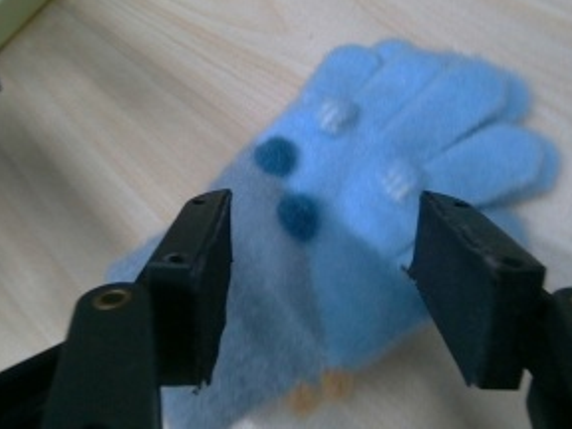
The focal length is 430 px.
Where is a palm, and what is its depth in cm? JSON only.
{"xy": [326, 269], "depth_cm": 12.4}
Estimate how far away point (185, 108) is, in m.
0.18
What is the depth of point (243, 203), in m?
0.13
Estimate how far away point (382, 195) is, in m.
0.13
